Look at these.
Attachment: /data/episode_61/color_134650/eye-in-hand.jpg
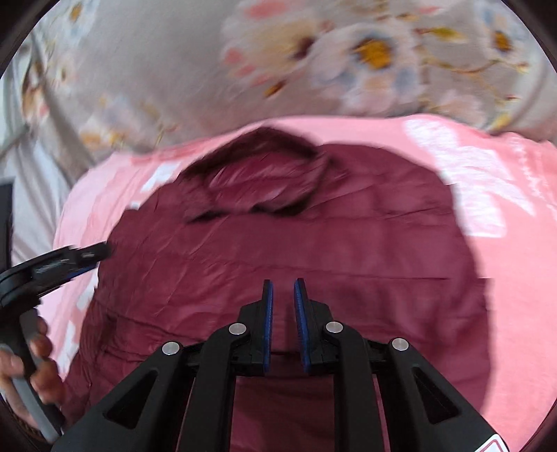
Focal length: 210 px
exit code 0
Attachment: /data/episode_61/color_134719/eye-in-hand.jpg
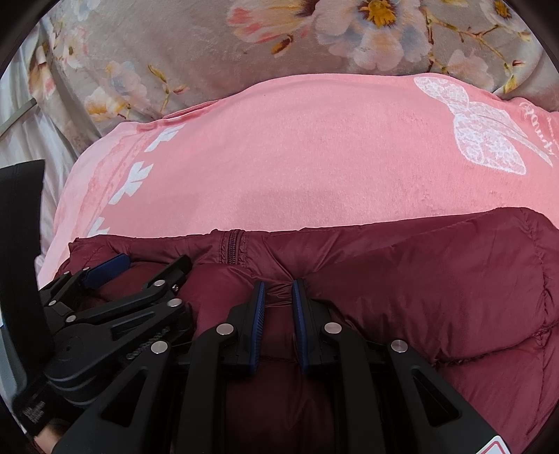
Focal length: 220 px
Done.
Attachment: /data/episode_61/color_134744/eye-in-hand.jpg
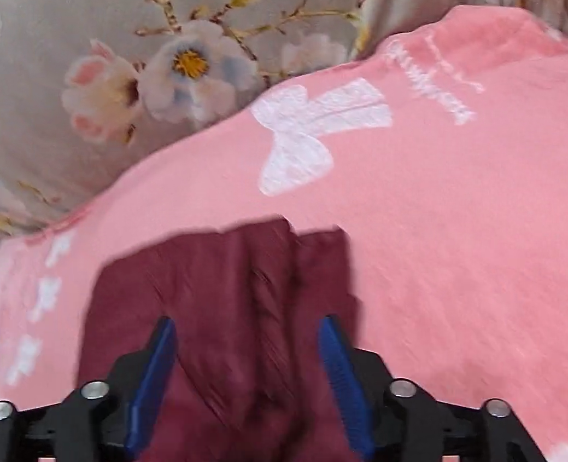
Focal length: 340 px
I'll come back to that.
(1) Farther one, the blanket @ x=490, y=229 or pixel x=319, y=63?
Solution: pixel x=319, y=63
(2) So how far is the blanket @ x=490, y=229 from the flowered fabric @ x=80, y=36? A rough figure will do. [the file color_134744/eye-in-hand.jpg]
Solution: approximately 623 mm
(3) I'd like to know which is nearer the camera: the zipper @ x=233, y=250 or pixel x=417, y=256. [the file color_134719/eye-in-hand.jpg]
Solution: pixel x=417, y=256
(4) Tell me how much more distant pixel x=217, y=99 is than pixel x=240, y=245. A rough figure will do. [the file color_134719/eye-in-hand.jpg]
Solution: approximately 275 mm
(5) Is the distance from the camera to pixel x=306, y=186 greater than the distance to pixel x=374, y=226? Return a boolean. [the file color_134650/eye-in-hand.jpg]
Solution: true
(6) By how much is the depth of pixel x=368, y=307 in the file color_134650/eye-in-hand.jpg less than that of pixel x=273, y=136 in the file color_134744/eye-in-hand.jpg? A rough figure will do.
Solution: 378 mm
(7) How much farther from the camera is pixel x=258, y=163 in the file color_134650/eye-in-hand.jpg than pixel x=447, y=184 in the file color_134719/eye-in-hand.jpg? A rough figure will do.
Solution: 167 mm
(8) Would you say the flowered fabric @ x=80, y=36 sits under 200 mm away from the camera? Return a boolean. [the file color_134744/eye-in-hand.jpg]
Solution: false
